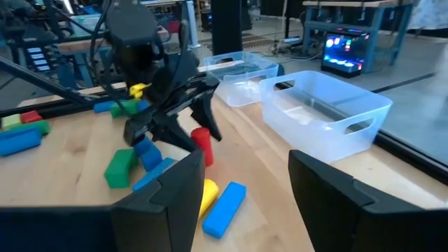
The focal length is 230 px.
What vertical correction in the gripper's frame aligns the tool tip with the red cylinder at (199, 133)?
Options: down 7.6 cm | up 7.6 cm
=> down 7.6 cm
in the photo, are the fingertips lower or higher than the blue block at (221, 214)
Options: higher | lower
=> higher
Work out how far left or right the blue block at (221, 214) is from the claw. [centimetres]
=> left 1.4 cm
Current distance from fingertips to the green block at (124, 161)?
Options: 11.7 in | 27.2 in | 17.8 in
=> 11.7 in
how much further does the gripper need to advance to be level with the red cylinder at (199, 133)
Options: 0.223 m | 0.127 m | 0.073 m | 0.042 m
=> 0.223 m
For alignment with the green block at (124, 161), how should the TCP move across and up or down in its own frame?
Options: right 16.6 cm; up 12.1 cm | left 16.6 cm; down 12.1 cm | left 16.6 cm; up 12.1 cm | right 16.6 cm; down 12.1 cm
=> left 16.6 cm; down 12.1 cm
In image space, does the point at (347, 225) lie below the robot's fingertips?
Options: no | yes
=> yes
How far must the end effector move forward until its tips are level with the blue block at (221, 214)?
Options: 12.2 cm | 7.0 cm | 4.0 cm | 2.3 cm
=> 12.2 cm
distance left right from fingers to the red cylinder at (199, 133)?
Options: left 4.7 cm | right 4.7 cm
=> left 4.7 cm
